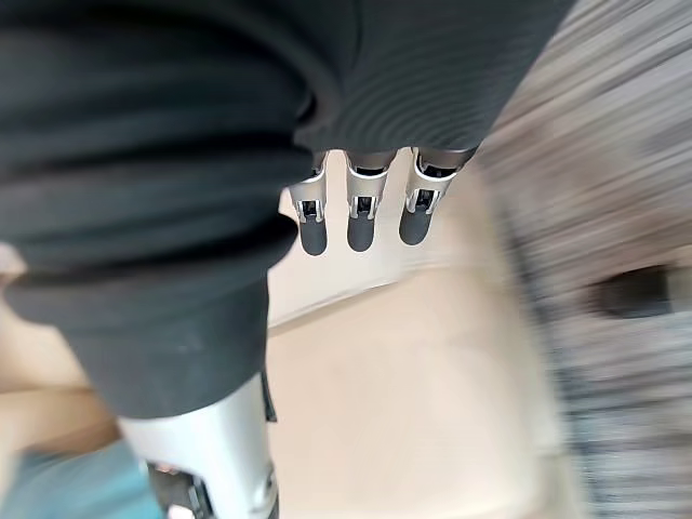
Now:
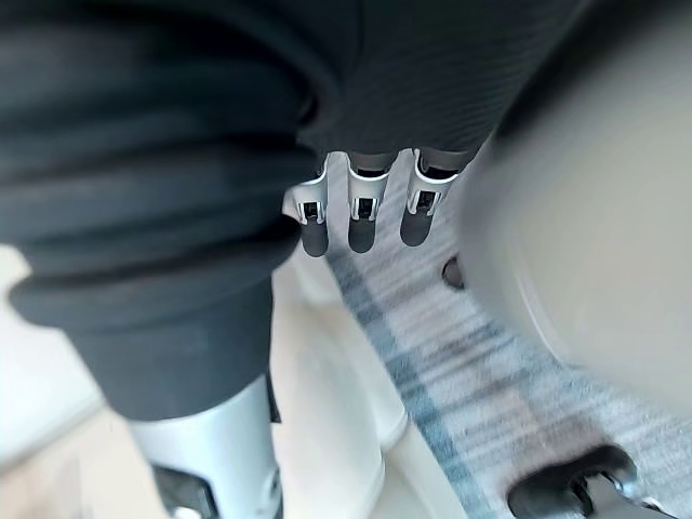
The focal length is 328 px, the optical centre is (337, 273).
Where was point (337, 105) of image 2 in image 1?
on the gripper
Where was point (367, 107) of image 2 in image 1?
on the gripper
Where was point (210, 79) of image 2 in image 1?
on the gripper
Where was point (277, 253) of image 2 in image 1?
on the gripper
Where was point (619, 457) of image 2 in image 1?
out of view
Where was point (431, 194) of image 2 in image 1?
on the gripper
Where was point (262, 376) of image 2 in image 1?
on the gripper
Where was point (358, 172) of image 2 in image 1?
on the gripper
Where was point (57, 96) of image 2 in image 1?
on the gripper
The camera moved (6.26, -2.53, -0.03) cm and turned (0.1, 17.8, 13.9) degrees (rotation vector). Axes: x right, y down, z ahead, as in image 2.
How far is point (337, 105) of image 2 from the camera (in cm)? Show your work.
In image 1: it moves with the camera, so can't triangulate
Depth by eye ≈ 7.0 cm
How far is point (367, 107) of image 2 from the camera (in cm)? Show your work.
In image 1: it moves with the camera, so can't triangulate
Depth by eye ≈ 7.4 cm
